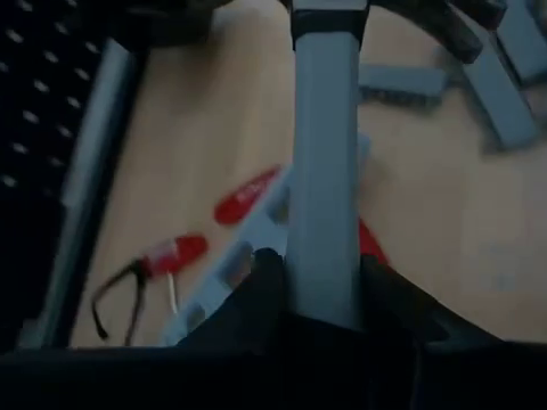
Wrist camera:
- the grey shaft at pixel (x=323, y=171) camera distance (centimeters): 9.8
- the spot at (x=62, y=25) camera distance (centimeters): 37.3
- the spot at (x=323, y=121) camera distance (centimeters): 10.1
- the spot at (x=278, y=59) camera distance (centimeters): 31.7
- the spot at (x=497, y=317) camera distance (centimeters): 18.2
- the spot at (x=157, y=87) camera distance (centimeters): 41.0
